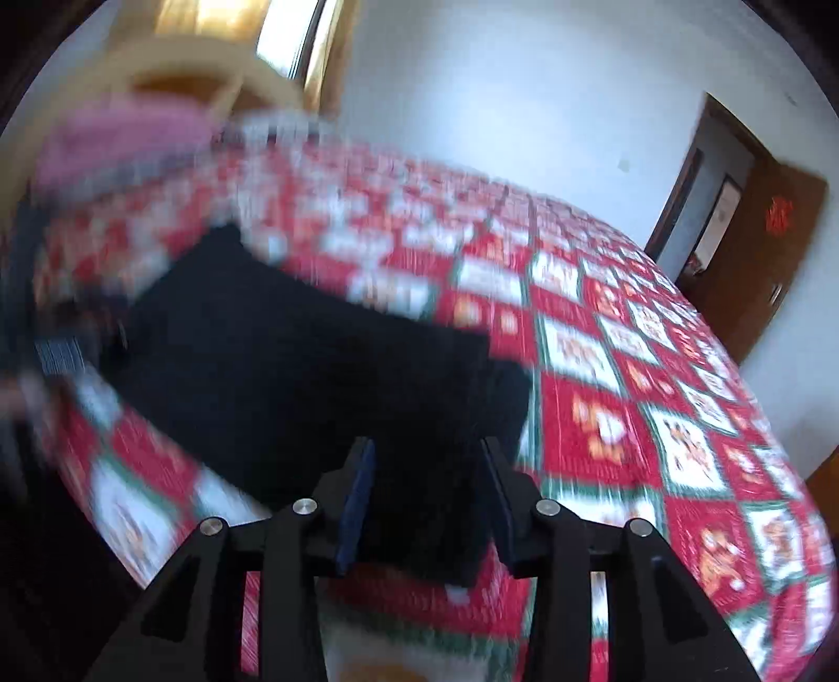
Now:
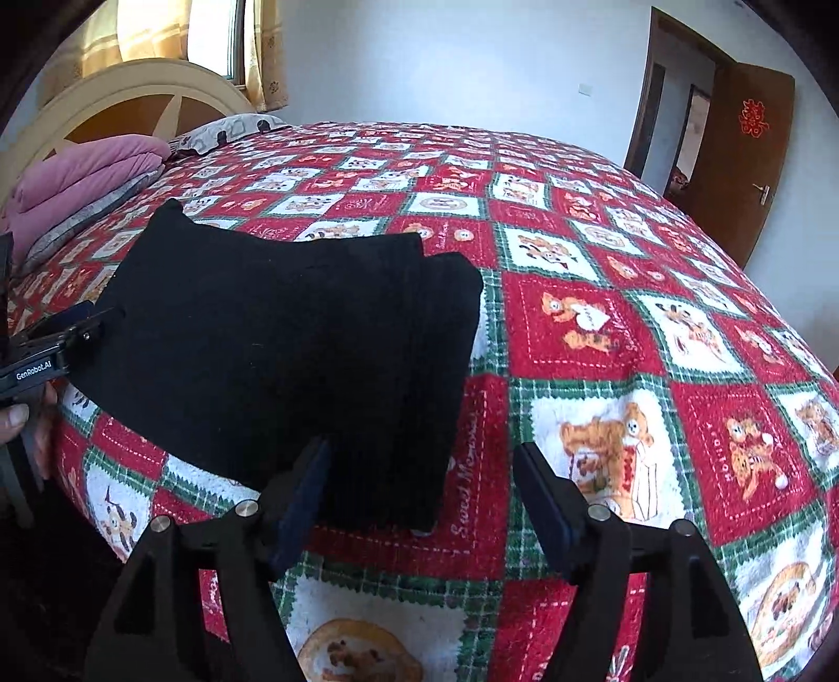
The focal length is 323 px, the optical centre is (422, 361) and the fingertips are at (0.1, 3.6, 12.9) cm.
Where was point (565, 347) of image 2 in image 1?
[588, 454]
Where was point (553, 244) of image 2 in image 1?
[584, 346]
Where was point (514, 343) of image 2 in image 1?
[549, 446]
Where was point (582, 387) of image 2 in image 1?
[598, 490]
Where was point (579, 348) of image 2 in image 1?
[599, 458]
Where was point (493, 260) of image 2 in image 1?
[534, 357]
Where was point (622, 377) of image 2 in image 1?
[630, 487]
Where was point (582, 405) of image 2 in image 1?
[596, 506]
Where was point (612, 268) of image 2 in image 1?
[631, 378]
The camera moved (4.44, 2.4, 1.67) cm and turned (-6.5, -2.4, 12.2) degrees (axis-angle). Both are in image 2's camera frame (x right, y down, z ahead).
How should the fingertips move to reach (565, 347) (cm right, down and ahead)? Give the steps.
Same point in image 1: (588, 454)
Lens distortion: too large to triangulate
Estimated depth ≈ 16.6 cm
Right of the camera ≈ 7.8 cm
Down from the camera ≈ -0.8 cm
From the fingertips = (right, down, depth) − fingertips = (7.8, -0.8, 16.6) − (0.1, 3.6, 12.9) = (7.7, -4.4, 3.7) cm
Would closing now pinch that exact spot? no
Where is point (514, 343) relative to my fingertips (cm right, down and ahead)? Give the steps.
Same point in image 1: (549, 446)
Lens distortion: too large to triangulate
Estimated depth ≈ 16.9 cm
Right of the camera = (x − centre x) × depth ÷ focal length = (514 − 422) × 16.9 ÷ 323 = 4.8 cm
Down from the camera = (y − centre y) × depth ÷ focal length = (343 − 361) × 16.9 ÷ 323 = -0.9 cm
From the fingertips = (right, down, depth) − fingertips = (4.8, -0.9, 16.9) − (0.1, 3.6, 12.9) = (4.7, -4.5, 4.0) cm
Would closing now pinch that exact spot? no
